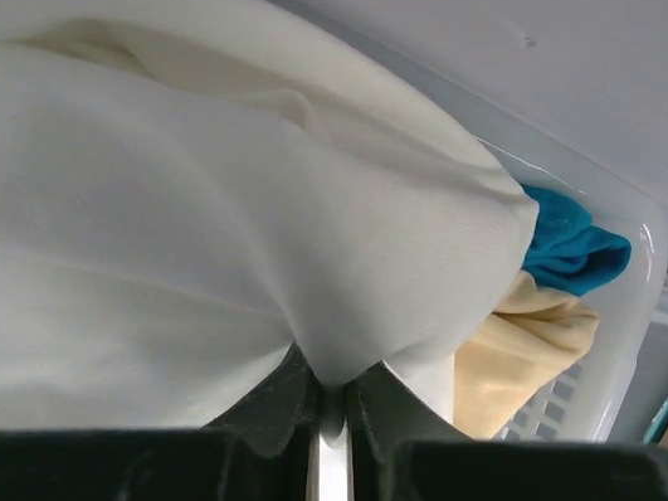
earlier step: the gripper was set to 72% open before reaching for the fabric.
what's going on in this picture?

a dark gripper is pinching a big piece of white fabric, with teal and peach cloth in a white plastic basket beside it.

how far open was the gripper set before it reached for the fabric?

72% open

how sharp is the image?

it's a bit soft, with the gripper at the bottom looking blurry.

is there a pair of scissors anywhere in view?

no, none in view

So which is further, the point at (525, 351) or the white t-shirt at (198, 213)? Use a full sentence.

In this photo, of the point at (525, 351) and the white t-shirt at (198, 213), the more distant one is the point at (525, 351).

